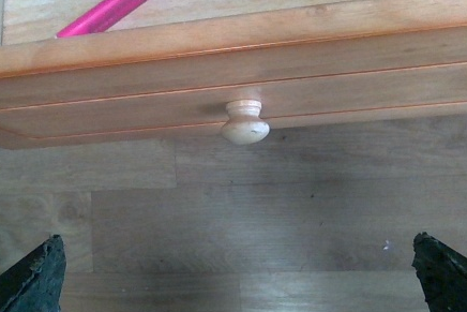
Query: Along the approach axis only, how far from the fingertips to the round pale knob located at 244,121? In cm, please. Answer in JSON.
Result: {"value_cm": 11.4}
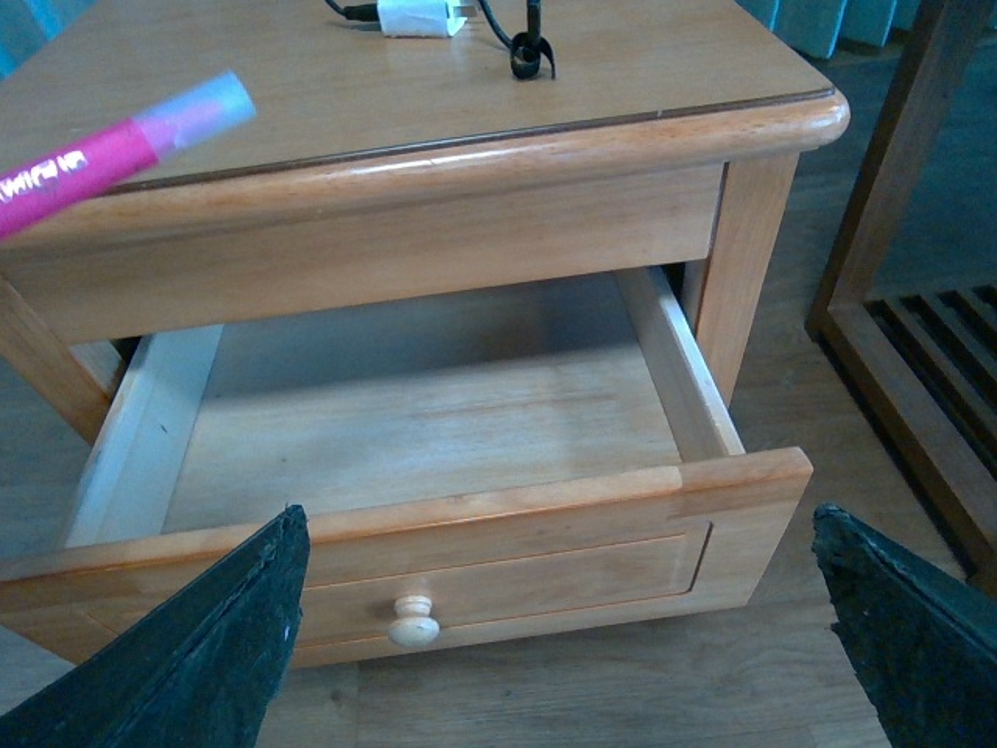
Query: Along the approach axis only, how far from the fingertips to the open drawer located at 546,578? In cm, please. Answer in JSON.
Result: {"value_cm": 14.0}
